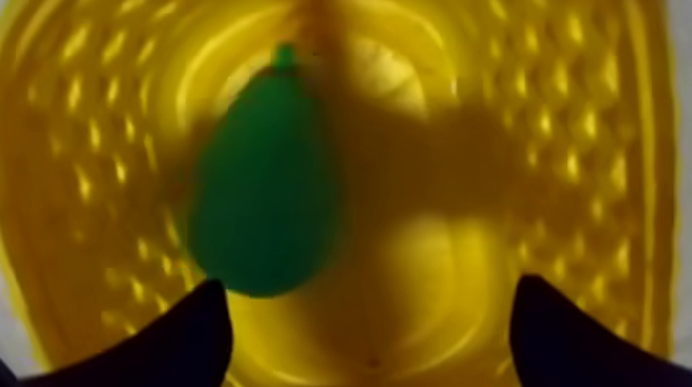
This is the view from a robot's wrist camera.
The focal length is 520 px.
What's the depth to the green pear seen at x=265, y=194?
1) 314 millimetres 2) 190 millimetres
2
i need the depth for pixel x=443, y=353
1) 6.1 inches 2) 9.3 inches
2
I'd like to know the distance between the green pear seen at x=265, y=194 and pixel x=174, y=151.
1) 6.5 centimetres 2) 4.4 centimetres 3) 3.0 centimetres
2
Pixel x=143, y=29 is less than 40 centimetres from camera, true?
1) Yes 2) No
1
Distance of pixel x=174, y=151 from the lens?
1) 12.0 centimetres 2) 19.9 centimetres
2
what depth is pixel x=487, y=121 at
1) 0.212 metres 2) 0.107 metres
1
